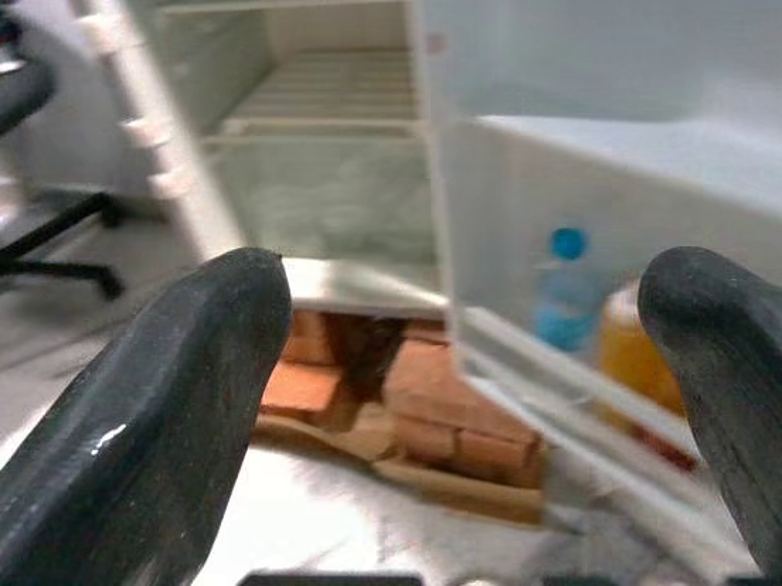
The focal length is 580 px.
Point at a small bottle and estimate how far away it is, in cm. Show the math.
Pixel: (567, 306)
Opposite edges: (538, 285), (600, 294)
Size in the image = √((600 − 538)² + (294 − 285)²) = 63 px
Physical size ≈ 5.6 cm
Distance from the camera = focal length × physical size / size in the image = 580 × 5.6 / 63 = 51.6 cm
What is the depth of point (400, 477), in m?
0.845
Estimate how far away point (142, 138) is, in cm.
73.0
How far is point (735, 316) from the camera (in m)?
0.076
